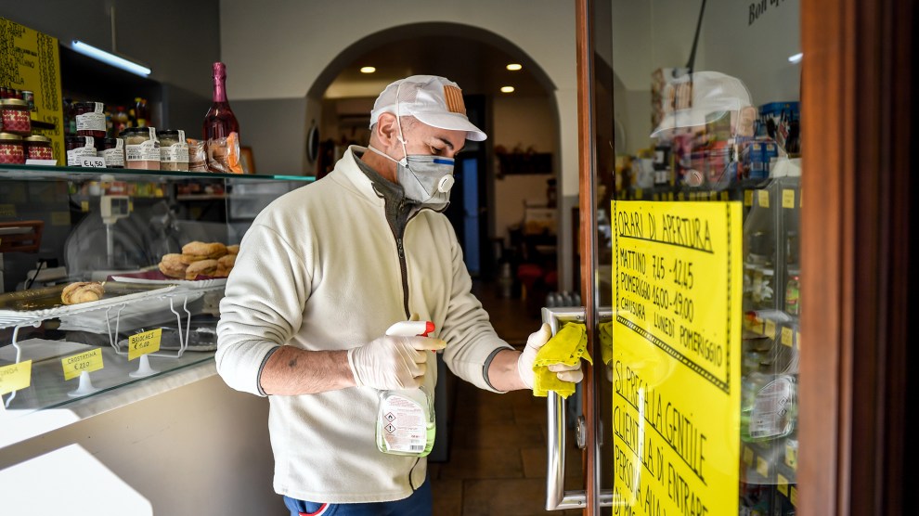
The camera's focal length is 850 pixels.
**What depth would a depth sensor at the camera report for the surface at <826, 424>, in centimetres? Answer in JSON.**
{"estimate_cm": 88}

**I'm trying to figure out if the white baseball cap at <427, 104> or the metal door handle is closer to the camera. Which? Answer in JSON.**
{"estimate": "metal door handle"}

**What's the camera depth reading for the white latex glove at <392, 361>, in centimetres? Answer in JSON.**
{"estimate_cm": 161}

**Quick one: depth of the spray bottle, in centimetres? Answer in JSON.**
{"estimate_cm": 178}

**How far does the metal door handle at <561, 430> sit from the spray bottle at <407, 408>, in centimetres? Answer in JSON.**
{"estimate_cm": 38}

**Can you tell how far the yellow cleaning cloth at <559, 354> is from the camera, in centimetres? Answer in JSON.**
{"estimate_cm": 145}

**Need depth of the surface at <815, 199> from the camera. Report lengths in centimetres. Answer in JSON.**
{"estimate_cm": 88}

